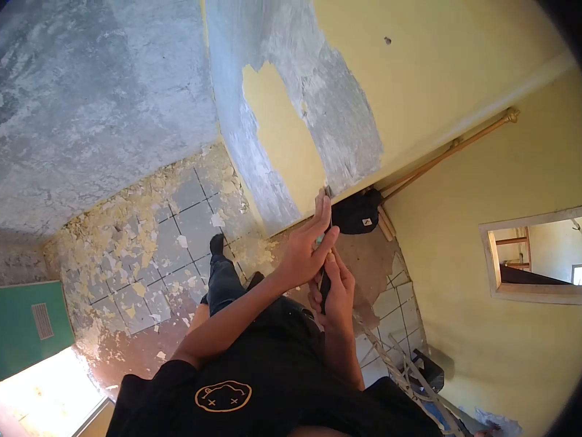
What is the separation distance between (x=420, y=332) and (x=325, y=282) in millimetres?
1928

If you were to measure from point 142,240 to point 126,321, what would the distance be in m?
0.68

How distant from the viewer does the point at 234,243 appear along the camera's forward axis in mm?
1498

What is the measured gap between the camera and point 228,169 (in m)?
1.55

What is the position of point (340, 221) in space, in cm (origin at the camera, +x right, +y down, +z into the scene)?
(33.7, 1.8, 149.4)

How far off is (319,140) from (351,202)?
1.21 meters

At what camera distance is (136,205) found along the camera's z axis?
137.1 centimetres

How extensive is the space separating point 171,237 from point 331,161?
1.41 m

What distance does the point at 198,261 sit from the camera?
1433mm

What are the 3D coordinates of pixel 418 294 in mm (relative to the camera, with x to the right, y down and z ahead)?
(2475, 1418, 3610)

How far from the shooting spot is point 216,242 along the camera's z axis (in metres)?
1.45

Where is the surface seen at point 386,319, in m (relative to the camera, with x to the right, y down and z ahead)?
(0.784, 0.799, 1.556)

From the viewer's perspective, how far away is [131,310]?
126.9 centimetres

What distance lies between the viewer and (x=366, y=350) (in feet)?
5.04

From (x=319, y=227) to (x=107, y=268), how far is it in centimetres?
175.9

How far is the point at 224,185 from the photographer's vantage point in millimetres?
1539

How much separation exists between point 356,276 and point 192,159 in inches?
58.62

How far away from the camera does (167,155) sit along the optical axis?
1.32 meters
